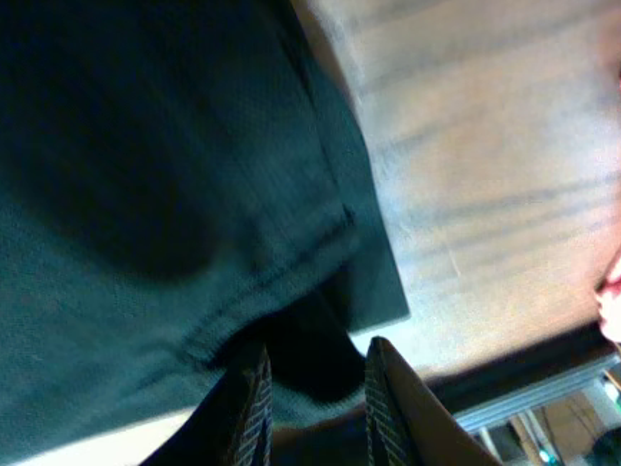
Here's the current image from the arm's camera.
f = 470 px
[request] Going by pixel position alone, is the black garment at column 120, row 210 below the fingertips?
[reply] No.
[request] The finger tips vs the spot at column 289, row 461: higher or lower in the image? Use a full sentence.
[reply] In the image, the finger tips appear higher than the spot at column 289, row 461.
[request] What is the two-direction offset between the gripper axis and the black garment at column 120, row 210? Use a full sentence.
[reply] The in-plane displacement between the gripper axis and the black garment at column 120, row 210 amounts to 3.8 cm to the left and 3.2 cm up.
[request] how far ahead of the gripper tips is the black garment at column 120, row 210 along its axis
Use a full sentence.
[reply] Looking down the gripper's axis, the fingertips are behind the black garment at column 120, row 210 by 1.2 cm.
